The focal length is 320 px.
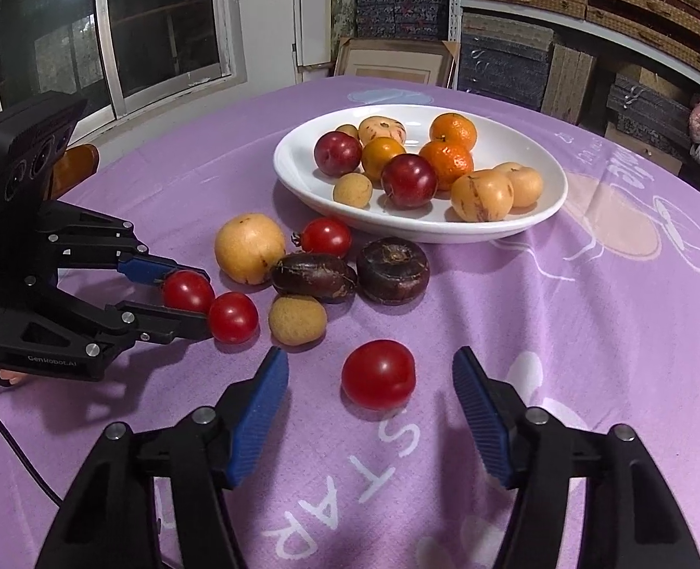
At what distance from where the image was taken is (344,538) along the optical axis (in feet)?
0.320

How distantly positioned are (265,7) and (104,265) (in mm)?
1535

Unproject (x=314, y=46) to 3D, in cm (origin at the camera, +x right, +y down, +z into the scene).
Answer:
(-20.6, -121.5, 129.9)

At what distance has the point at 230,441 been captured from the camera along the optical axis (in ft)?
0.233

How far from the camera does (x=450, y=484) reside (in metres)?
0.110

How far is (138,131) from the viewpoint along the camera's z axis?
97.4cm

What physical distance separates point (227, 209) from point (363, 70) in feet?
4.724

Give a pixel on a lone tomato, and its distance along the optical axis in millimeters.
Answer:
(378, 374), 124 millimeters

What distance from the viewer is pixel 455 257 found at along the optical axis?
203 millimetres

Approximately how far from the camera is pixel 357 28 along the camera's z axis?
4.364 ft

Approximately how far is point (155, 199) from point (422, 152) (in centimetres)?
27.8

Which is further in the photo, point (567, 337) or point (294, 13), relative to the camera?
point (294, 13)

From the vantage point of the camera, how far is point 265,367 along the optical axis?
104 mm

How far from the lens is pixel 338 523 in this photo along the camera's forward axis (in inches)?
4.04

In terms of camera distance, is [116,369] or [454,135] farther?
[454,135]

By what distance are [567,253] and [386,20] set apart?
5.404 ft

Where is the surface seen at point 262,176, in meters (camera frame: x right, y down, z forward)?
(-0.090, -0.108, 0.302)

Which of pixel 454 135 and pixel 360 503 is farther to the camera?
pixel 454 135
